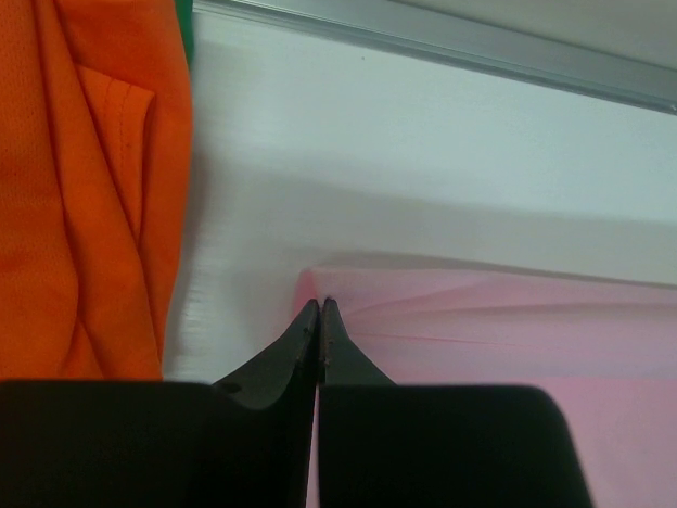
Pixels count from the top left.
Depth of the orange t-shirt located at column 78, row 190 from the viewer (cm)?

15.1

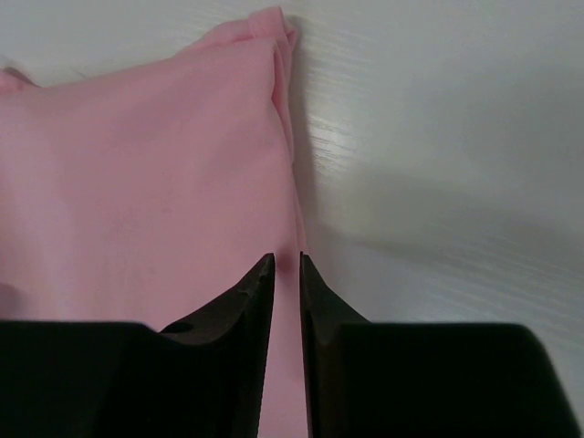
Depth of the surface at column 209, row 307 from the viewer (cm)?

9.2

